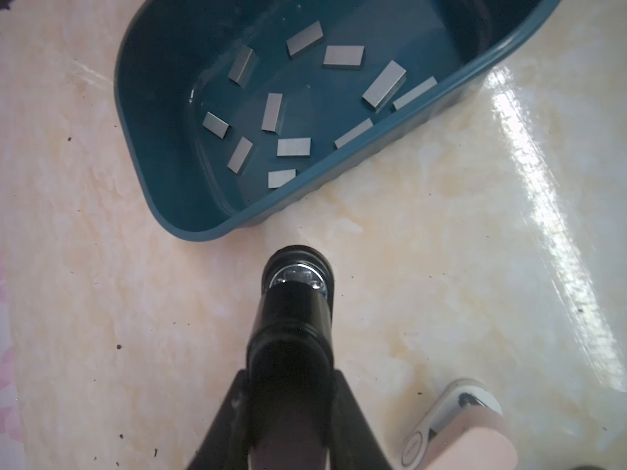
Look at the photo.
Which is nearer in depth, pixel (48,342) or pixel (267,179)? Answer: It looks like pixel (267,179) is nearer.
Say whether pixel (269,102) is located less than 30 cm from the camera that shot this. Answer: yes
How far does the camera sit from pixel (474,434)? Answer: The camera is 13.7 cm from pixel (474,434).
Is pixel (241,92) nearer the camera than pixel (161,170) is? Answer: no
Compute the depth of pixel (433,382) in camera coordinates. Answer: It's about 17.8 cm away.
